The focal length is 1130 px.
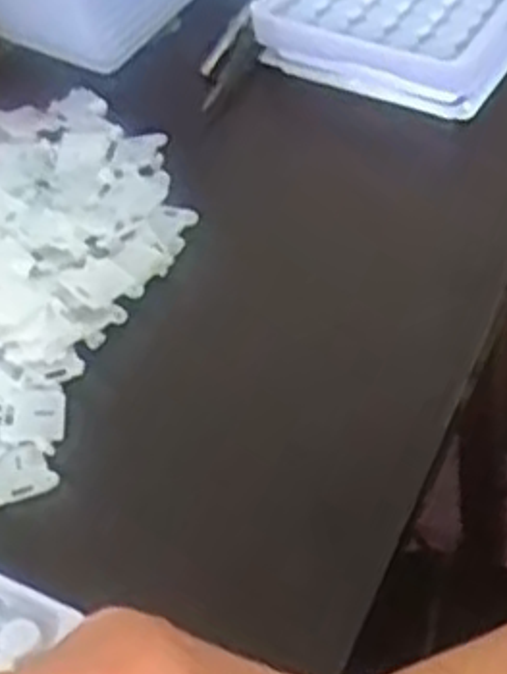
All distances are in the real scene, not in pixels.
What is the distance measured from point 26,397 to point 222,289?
17.8 centimetres

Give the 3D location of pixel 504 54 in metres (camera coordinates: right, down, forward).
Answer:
(0.096, -0.108, 0.430)

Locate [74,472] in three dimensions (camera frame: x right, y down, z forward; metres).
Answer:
(-0.093, 0.071, 0.599)

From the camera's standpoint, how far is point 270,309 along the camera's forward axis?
1.792 feet

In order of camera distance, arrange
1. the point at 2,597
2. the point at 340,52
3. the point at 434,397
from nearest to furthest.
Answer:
the point at 2,597, the point at 340,52, the point at 434,397

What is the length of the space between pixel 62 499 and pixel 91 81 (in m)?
0.22

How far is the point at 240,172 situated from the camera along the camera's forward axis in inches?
20.26

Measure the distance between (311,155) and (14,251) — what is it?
0.466 feet

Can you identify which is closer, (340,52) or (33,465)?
(33,465)

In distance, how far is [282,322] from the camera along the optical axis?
1.799 ft

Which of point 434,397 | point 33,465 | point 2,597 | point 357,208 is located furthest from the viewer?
point 434,397

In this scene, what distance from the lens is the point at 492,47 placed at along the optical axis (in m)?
0.43

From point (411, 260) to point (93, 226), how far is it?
0.15 m

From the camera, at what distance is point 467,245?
1.597ft

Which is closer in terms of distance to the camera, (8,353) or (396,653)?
(8,353)

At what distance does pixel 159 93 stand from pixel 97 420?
17.6 centimetres

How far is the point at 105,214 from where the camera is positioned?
0.43 m

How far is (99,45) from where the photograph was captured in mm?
484

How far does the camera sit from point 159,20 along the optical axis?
49.3 cm

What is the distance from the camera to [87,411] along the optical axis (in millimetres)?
592

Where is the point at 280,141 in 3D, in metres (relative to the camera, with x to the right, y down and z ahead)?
(0.012, -0.085, 0.496)

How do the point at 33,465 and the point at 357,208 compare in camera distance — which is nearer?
the point at 33,465

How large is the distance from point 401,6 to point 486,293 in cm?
13.0
